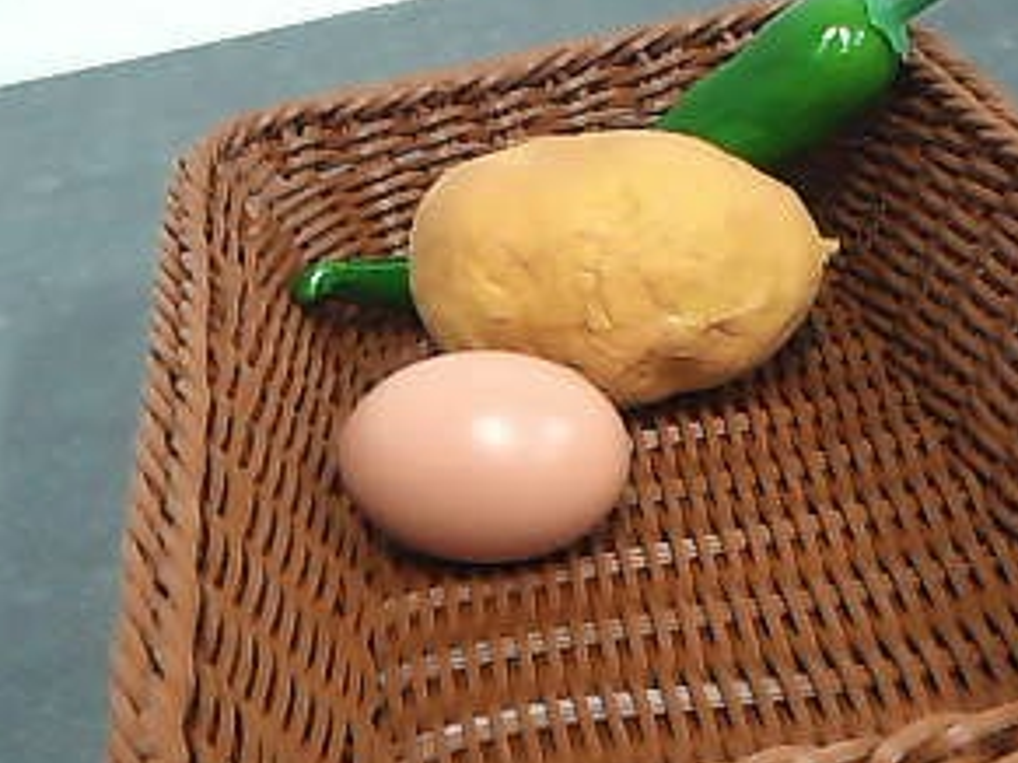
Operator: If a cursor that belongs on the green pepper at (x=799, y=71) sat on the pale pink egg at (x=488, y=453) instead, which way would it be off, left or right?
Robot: left
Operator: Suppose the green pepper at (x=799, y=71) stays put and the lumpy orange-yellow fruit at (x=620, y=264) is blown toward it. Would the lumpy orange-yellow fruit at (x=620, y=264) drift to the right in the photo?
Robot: yes
